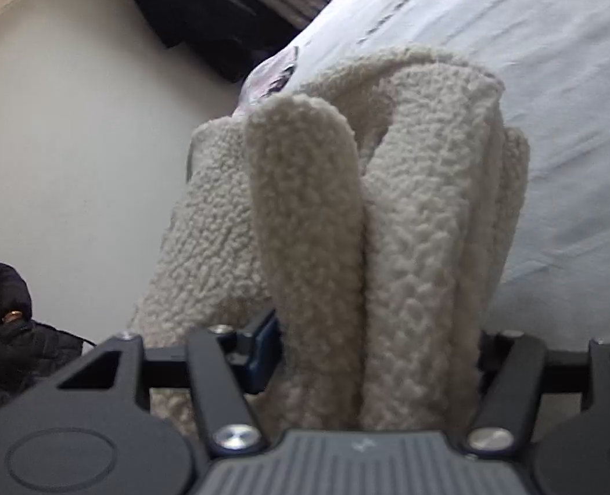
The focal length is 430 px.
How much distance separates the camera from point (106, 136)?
1773 mm

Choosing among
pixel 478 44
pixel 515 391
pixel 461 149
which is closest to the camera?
pixel 515 391

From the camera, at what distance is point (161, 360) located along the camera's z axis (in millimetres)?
96

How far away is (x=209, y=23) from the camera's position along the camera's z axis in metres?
2.045

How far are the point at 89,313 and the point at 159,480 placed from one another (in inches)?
65.29

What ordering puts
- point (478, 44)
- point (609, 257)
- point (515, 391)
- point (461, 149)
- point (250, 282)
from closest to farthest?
point (515, 391) < point (461, 149) < point (250, 282) < point (609, 257) < point (478, 44)

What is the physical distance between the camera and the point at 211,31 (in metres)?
2.074

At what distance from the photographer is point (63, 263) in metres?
1.479

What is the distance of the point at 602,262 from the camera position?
183mm

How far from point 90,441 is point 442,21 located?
22.70 inches

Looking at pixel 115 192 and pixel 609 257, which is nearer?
pixel 609 257

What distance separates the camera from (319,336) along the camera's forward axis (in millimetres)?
114

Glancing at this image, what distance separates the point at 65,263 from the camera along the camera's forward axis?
1.485m

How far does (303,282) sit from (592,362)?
7.3 cm

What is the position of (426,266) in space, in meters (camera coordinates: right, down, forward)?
(0.030, 0.005, 0.102)

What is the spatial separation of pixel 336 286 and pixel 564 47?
0.303 meters

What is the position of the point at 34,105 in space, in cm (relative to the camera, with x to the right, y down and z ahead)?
(-122.9, -58.8, 156.8)

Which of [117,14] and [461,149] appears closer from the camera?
[461,149]

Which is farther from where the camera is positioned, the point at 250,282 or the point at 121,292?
the point at 121,292

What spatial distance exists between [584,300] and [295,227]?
0.538 ft

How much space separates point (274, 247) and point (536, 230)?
188 millimetres

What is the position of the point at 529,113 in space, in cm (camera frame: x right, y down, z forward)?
(16.6, -9.9, 27.8)

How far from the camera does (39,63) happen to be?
1631 millimetres
